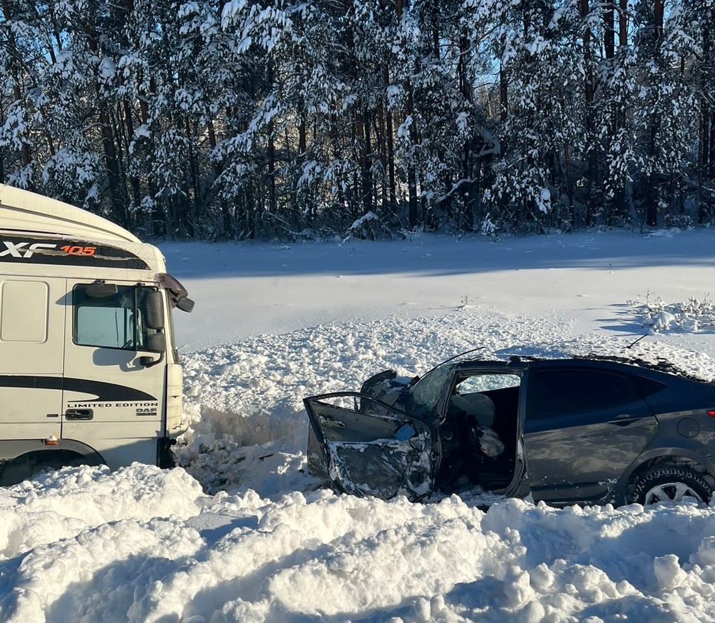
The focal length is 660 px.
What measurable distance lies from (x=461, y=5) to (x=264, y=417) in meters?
20.3

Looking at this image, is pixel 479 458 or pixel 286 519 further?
pixel 479 458

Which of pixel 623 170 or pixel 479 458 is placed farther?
pixel 623 170

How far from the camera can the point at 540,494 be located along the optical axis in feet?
17.1

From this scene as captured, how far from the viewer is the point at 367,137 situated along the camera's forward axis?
26448 mm

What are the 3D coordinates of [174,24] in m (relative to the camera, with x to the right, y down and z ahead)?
(-7.44, -11.69, 26.79)

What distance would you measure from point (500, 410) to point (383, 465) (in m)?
1.44

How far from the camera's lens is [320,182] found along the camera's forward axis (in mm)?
25975

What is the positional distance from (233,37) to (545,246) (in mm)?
14266

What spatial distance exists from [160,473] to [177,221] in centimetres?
2620

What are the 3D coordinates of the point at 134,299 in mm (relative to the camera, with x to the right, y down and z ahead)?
(-2199, -121, 6484)

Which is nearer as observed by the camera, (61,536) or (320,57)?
(61,536)

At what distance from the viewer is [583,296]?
13456 mm

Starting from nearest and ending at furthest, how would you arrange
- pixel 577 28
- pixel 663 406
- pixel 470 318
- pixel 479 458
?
pixel 663 406 < pixel 479 458 < pixel 470 318 < pixel 577 28

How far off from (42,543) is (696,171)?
26.5 metres

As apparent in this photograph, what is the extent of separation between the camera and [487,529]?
4108 millimetres

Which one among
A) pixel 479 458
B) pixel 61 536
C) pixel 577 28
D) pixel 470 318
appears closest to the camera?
pixel 61 536

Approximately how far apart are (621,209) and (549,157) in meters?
3.33

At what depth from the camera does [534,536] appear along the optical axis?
3.91 metres

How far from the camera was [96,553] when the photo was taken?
3.25m

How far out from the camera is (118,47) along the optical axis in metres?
27.9

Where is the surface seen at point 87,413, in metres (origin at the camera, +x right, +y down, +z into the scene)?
(-2.55, 0.97, 6.20)

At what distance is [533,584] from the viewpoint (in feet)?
10.5
